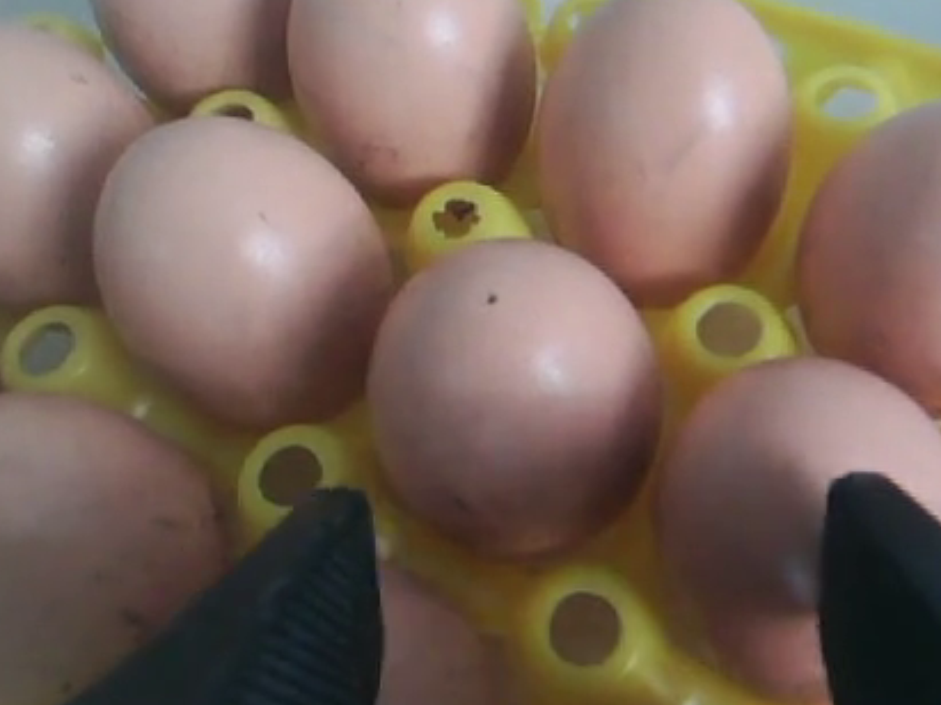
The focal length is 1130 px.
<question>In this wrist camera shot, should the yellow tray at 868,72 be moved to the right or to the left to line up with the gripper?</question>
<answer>left</answer>
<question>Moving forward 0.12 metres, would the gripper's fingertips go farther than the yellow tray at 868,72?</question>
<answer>yes</answer>
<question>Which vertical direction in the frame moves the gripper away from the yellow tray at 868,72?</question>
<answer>down</answer>
